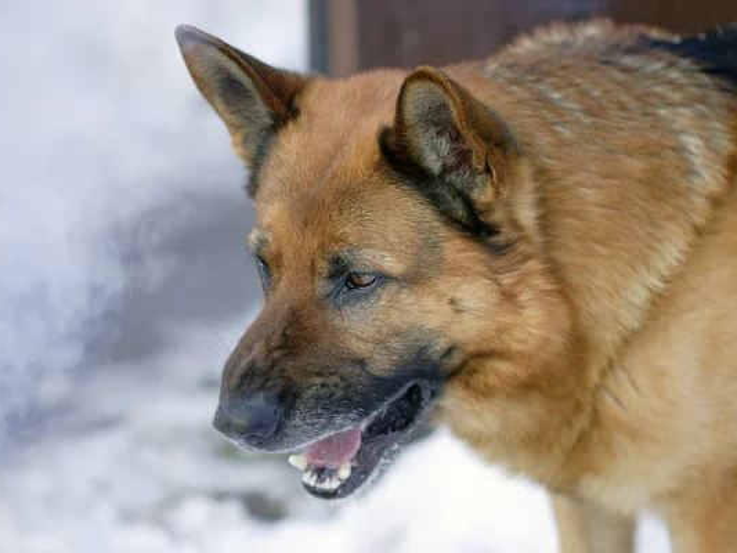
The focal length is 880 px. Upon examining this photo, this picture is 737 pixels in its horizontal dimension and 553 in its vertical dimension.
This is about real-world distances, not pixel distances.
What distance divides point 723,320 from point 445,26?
9.72ft

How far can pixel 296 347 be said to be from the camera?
7.33 ft

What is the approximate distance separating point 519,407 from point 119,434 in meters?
2.27

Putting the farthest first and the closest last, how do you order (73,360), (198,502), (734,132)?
(73,360), (198,502), (734,132)

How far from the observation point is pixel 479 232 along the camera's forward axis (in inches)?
88.8

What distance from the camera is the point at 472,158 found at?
216 cm

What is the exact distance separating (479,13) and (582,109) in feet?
8.19

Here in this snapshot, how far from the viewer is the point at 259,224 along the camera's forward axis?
2.45m

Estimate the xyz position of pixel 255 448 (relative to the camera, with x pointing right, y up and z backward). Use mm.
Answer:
(-297, -451, -2295)

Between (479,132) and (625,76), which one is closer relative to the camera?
(479,132)

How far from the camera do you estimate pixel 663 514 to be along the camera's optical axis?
2512 millimetres

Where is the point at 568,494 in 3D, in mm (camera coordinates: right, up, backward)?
(605, -657, -2634)

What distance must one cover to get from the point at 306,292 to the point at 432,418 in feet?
2.04

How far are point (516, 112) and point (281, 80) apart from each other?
2.38ft

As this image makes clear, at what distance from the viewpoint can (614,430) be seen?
2410 mm

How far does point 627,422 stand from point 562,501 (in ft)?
2.56

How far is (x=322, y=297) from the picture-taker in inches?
89.6

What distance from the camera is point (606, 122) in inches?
96.6

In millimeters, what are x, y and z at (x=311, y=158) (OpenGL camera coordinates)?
(-156, 325, -2406)

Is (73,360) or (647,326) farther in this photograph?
(73,360)

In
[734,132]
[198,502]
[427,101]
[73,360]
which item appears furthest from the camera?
[73,360]

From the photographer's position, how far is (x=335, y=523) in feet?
11.6

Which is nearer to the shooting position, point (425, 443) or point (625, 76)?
point (625, 76)
